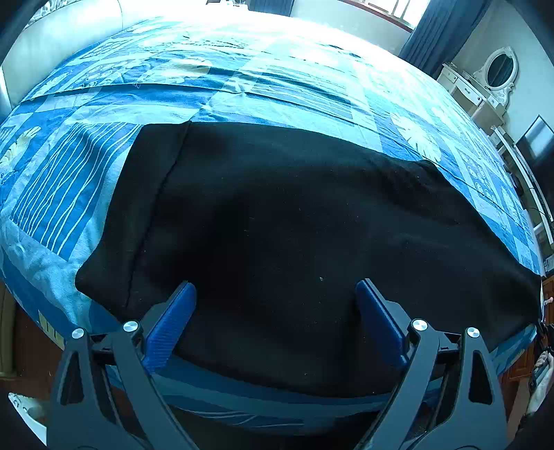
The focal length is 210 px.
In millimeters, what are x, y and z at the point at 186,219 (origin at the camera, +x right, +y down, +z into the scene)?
(-52, -2, 115)

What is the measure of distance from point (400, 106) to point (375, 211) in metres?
0.378

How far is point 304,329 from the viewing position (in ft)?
0.333

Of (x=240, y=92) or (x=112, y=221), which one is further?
(x=240, y=92)

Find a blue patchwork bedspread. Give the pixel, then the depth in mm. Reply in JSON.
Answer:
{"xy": [242, 87], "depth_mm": 248}

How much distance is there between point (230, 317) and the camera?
0.330 ft

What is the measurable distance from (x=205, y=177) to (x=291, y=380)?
0.422 feet

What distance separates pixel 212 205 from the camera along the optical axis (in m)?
0.118

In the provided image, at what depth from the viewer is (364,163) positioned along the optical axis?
6.44 inches

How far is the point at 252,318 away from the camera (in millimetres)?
101

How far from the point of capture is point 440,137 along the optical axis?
343 millimetres

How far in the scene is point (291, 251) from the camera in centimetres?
11.7

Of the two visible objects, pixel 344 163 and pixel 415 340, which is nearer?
pixel 415 340

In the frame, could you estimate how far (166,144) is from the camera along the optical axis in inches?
5.41

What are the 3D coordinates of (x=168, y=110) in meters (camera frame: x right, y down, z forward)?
(-0.126, -0.130, 0.198)

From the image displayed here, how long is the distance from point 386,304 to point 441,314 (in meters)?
0.090

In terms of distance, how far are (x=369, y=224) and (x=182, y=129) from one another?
16.0 cm

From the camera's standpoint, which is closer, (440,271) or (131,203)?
(131,203)
